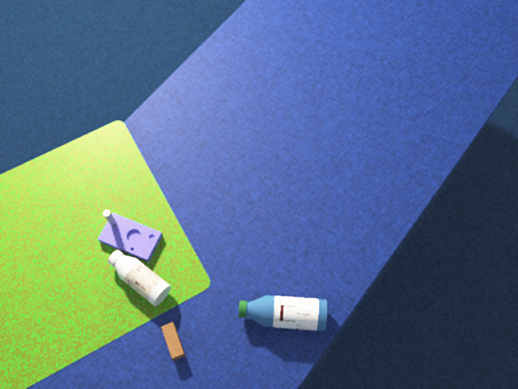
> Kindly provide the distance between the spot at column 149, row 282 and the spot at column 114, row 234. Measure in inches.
5.2
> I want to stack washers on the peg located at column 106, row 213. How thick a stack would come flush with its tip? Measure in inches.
2.2
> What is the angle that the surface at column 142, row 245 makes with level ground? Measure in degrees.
1
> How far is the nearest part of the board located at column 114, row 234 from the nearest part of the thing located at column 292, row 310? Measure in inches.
7.6
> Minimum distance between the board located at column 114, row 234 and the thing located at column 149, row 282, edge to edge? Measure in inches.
0.3
